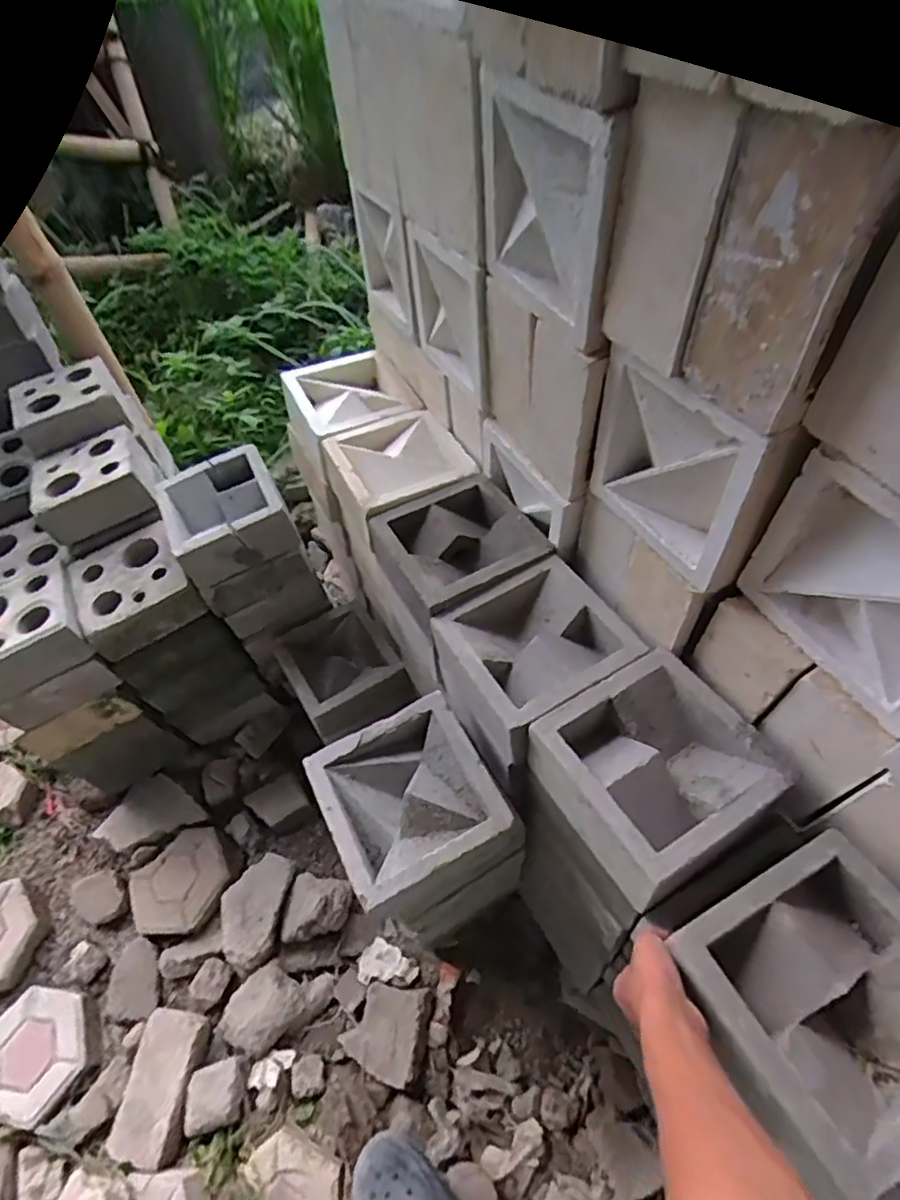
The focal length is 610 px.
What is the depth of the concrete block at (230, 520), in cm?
114.0
